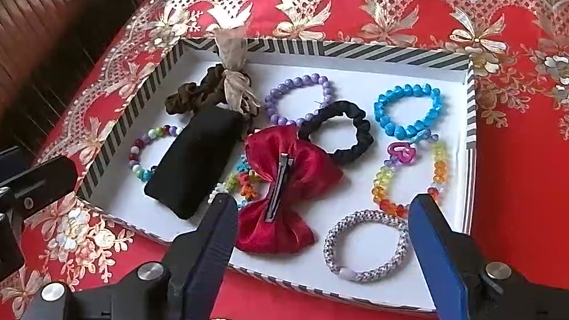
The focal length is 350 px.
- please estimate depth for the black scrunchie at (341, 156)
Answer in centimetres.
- roughly 28.7 cm
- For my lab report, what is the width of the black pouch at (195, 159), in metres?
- roughly 0.051 m
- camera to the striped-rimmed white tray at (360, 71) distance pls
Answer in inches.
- roughly 14.1 in
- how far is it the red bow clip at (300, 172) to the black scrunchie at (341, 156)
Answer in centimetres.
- roughly 3.8 cm
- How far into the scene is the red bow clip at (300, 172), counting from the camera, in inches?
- roughly 10.7 in
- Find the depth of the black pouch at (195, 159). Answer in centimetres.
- roughly 28.2 cm
